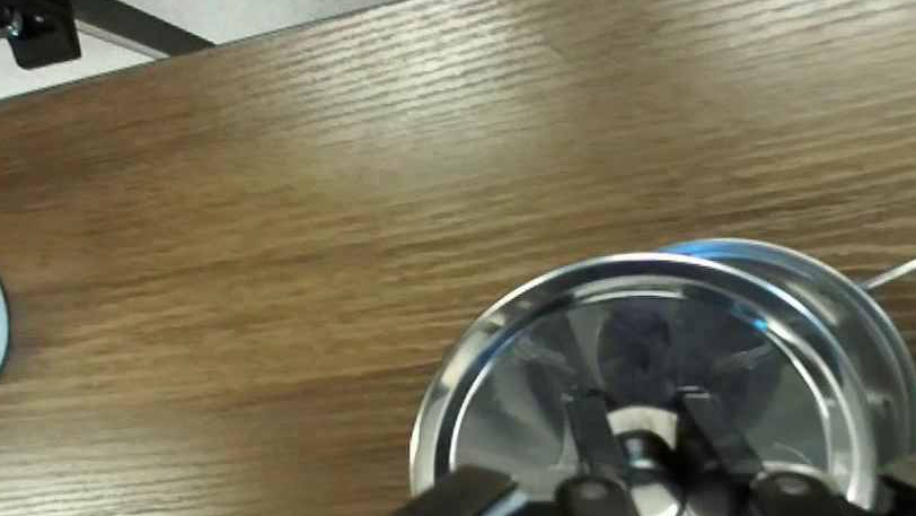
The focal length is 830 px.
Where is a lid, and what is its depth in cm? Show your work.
Pixel: (636, 326)
Edge pixels: (435, 376), (855, 374)
Size in the image = √((855 − 435)² + (376 − 374)²) = 420 px
Actual size ≈ 9.2 cm
Depth = focal length × actual size / size in the image = 830 × 9.2 / 420 = 18.2 cm
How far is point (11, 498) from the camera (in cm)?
31.0
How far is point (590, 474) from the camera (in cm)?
13.6
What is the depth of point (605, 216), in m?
0.250
